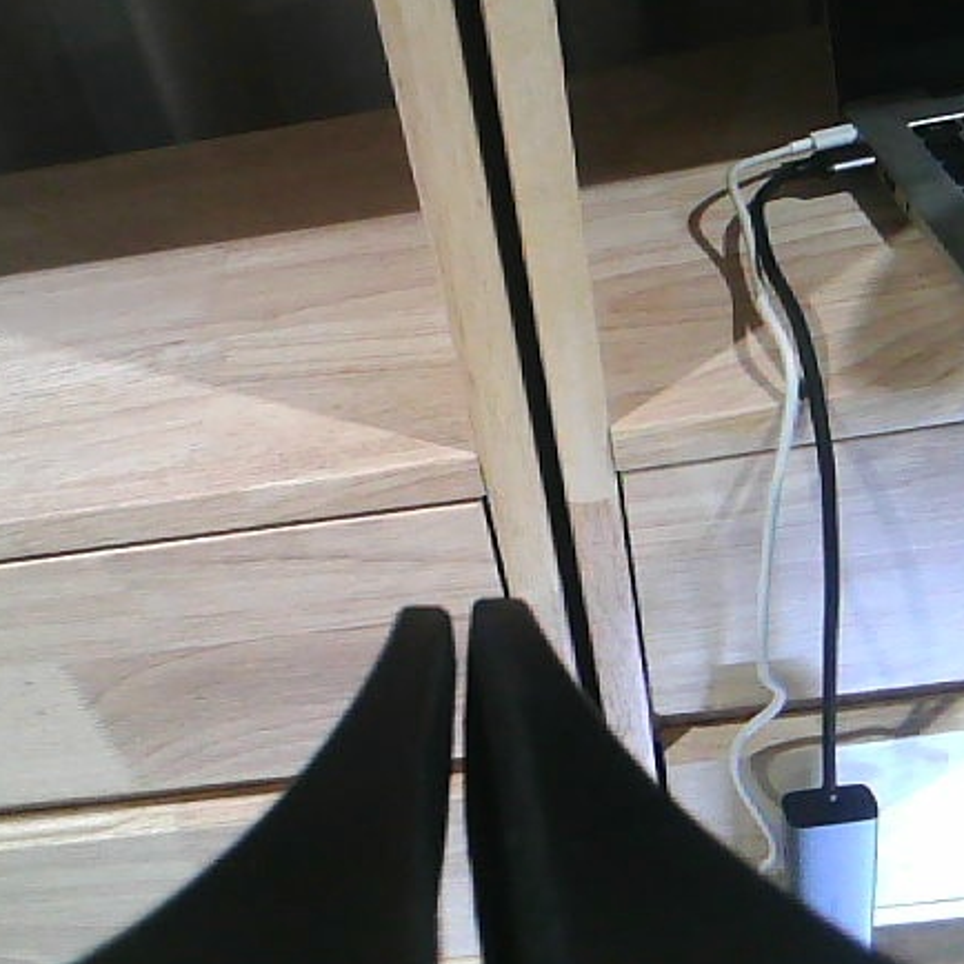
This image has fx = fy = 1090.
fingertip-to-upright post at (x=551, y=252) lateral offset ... right 2.8 cm
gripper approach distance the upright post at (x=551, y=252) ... 20.0 cm
